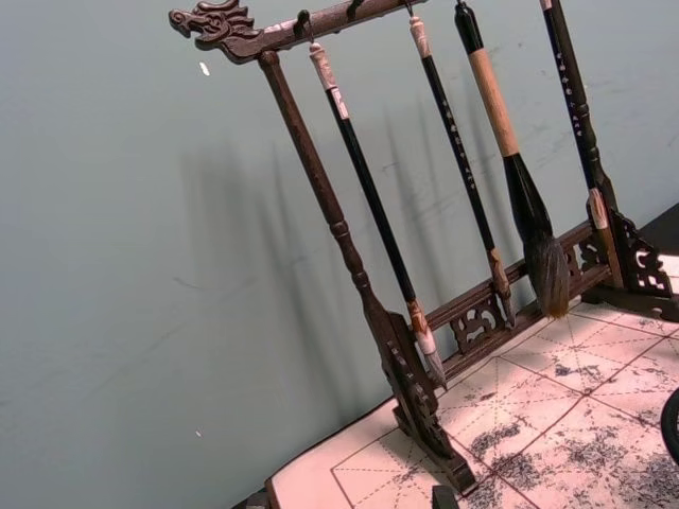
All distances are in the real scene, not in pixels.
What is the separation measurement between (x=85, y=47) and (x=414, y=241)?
316 millimetres

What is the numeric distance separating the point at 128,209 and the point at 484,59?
287mm

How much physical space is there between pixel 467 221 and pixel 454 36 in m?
0.181

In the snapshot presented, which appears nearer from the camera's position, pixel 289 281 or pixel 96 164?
pixel 96 164

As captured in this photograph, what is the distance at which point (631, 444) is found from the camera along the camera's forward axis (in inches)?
9.09

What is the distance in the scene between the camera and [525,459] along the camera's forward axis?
24.3 centimetres

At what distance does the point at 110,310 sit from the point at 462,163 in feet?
0.978

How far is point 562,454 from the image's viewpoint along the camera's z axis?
0.238 metres

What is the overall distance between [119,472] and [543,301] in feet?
1.224

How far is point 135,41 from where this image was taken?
0.313m

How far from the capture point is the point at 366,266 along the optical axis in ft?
1.320

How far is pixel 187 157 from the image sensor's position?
13.26 inches

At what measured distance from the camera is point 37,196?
0.999ft

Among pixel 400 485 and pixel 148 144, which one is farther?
pixel 148 144

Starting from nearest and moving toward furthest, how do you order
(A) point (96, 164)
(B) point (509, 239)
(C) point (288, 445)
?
(A) point (96, 164) → (C) point (288, 445) → (B) point (509, 239)

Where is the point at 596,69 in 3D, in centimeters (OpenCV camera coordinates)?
(28.4, -19.9, 46.0)

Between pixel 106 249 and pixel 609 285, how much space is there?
408 millimetres

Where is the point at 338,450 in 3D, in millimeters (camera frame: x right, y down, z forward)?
(-2, 148, 305)

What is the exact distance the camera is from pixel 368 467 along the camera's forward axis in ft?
0.911

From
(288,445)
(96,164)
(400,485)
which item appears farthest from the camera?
(288,445)

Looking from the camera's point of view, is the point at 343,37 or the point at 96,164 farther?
the point at 343,37

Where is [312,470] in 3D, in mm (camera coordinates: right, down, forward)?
(-21, 162, 302)

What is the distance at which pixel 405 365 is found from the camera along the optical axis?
264mm
